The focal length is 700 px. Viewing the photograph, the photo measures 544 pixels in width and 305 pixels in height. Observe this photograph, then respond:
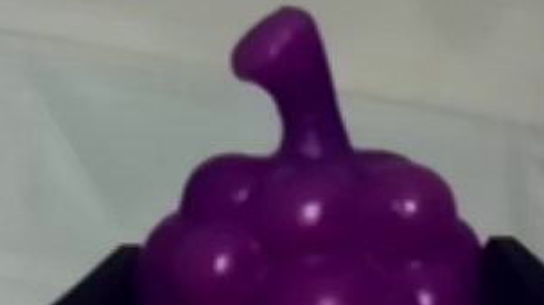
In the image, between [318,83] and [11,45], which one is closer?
[318,83]

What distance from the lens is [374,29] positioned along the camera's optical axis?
0.541m

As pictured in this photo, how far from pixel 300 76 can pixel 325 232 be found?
2.7 centimetres

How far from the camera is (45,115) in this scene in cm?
51.7

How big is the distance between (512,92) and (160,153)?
302 mm

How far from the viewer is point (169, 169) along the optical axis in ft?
1.683

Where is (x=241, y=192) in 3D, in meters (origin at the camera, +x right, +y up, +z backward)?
(-0.005, -0.007, -0.115)

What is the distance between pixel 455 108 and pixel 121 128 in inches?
11.17

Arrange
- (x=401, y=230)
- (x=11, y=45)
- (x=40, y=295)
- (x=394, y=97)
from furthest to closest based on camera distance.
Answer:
(x=394, y=97)
(x=11, y=45)
(x=40, y=295)
(x=401, y=230)

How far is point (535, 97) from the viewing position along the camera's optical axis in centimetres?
58.0

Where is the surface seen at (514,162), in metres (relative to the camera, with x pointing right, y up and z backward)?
(0.207, -0.010, -0.572)

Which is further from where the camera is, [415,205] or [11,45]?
[11,45]

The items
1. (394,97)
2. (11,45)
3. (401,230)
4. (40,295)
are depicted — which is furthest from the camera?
(394,97)

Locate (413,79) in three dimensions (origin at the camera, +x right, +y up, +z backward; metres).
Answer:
(0.119, 0.061, -0.575)

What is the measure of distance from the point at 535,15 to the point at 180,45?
0.944 ft

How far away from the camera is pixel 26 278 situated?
446mm

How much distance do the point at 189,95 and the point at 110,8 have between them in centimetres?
9.6

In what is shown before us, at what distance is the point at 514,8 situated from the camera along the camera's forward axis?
51.1 centimetres

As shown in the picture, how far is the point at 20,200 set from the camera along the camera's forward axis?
0.476 meters

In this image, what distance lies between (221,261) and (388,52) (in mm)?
470

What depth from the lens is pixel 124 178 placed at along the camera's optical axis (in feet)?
1.645

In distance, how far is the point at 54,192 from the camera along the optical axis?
1.589ft
